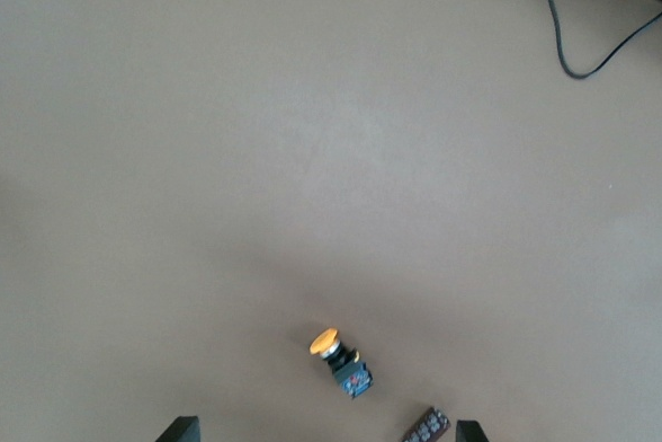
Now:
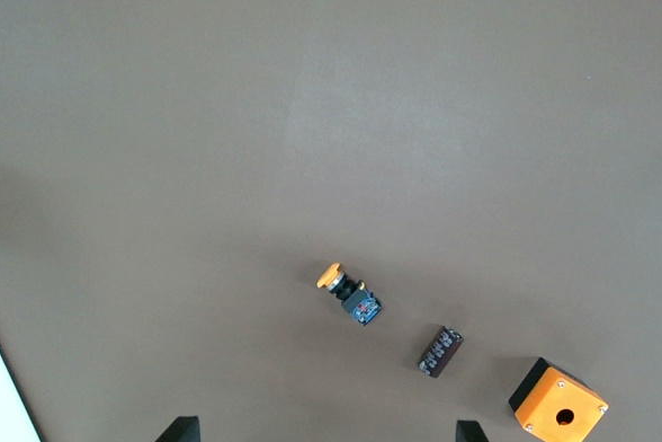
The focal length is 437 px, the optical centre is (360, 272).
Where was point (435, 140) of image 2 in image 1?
[453, 221]
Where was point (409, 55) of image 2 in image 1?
[441, 134]
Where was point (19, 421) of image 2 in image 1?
out of view
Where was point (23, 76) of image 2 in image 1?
[28, 79]
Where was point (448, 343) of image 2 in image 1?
[435, 427]
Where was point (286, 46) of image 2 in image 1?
[319, 102]
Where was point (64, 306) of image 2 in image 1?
[27, 328]
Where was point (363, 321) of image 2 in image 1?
[352, 394]
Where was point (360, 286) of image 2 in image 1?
[355, 358]
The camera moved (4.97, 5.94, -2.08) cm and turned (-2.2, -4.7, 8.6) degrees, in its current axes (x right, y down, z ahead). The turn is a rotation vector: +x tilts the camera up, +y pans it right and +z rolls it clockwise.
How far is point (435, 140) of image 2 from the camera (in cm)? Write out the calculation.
Same point in image 1: (453, 221)
Lens distortion: small
With the camera's turn undone = (453, 221) rotated by (2.2, 4.7, -8.6) degrees = (481, 186)
Disparity in x = 481 - 435 = 46 px
Pixels from centre = 481 - 360 = 121 px
Depth = (focal length · move right - pixels from centre · move ahead) / disparity = (437 · 4.97 - 121 · (-2.08)) / 46 = (2171.89 - (-251.68)) / 46 = 2423.57 / 46 = 52.7 cm
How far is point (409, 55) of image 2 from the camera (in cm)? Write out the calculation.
Same point in image 1: (441, 134)
Lens distortion: small
With the camera's turn undone = (441, 134) rotated by (2.2, 4.7, -8.6) degrees = (456, 99)
Disparity in x = 456 - 409 = 47 px
Pixels from centre = 456 - 360 = 96 px
Depth = (focal length · move right - pixels from centre · move ahead) / disparity = (437 · 4.97 - 96 · (-2.08)) / 47 = (2171.89 - (-199.68)) / 47 = 2371.57 / 47 = 50.5 cm
